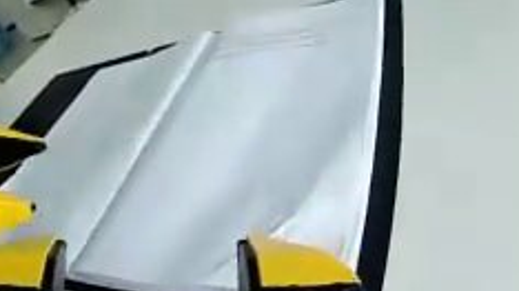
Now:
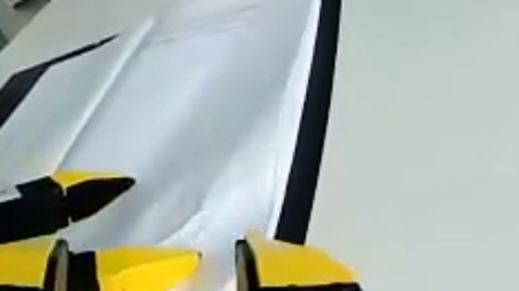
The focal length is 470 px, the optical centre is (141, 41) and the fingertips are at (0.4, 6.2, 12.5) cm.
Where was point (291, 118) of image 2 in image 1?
[368, 140]
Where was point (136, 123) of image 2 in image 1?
[208, 133]
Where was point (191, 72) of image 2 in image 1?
[262, 87]
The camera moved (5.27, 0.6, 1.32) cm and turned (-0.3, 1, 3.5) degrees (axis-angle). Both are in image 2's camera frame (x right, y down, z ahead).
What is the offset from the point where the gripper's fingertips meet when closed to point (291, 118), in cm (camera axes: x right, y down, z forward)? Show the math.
Same point in image 1: (368, 140)
Lens distortion: too large to triangulate
Estimated depth ≈ 24.0 cm
Right of the camera ≈ 8.0 cm
Down from the camera ≈ 4.1 cm
From the fingertips = (right, down, depth) − fingertips = (8.0, 4.1, 24.0) − (0.4, 6.2, 12.5) = (7.6, -2.1, 11.5) cm
Would the fingertips close on that exact spot? no
